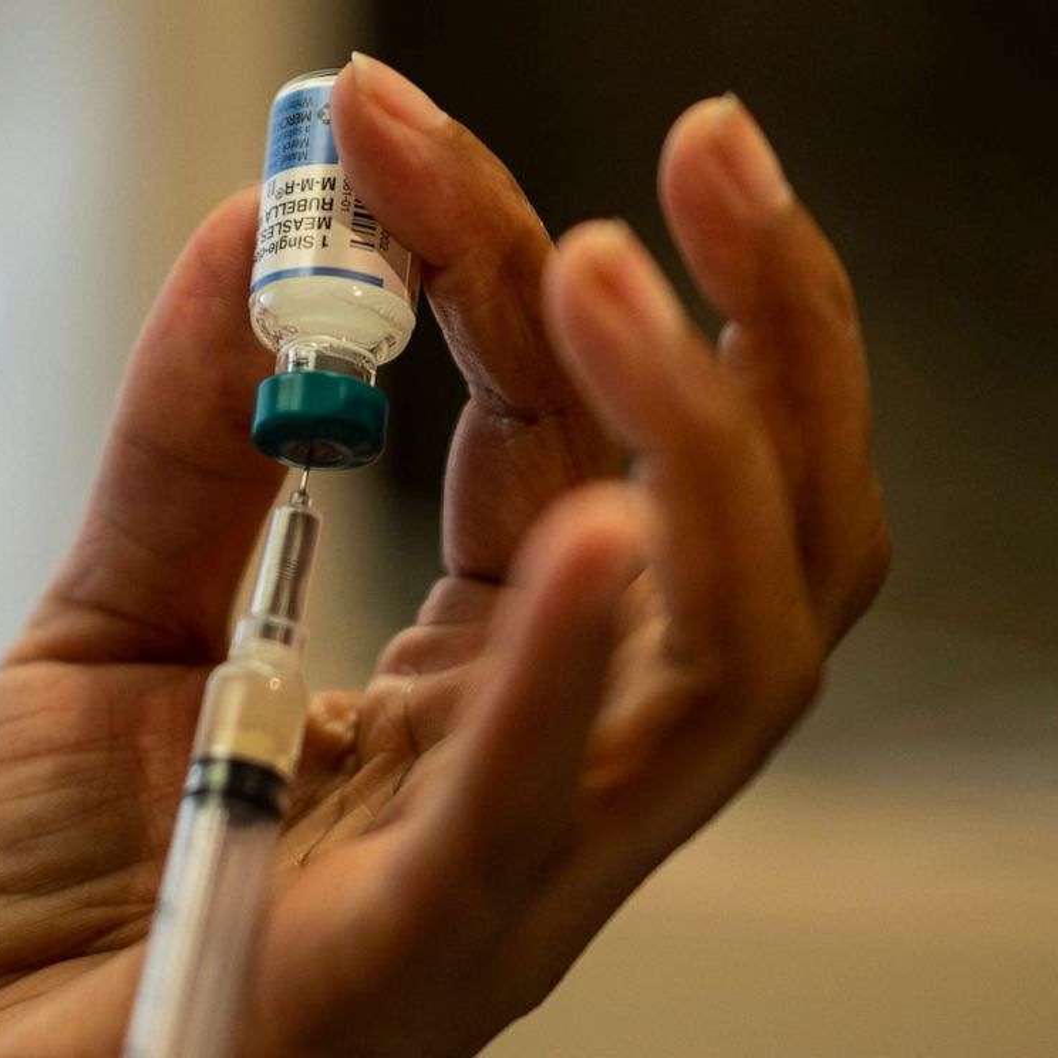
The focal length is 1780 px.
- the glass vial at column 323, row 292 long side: 4 cm
